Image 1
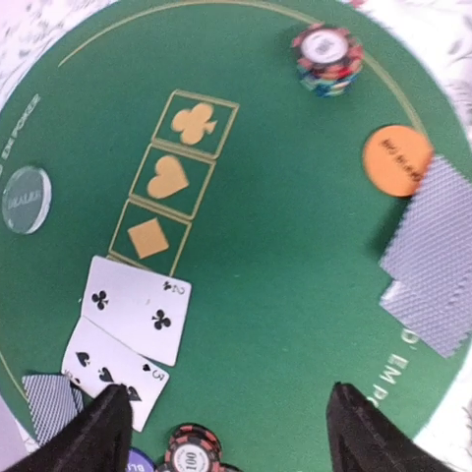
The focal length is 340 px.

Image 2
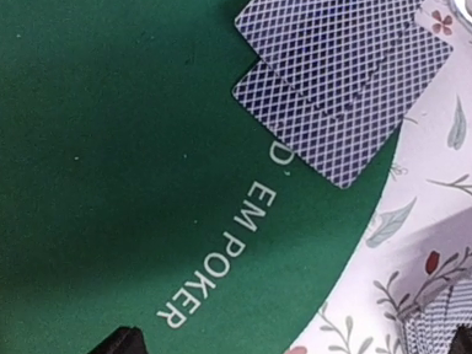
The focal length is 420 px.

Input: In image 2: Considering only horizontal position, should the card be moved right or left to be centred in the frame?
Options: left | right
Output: left
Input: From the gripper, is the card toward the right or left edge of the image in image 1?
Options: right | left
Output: left
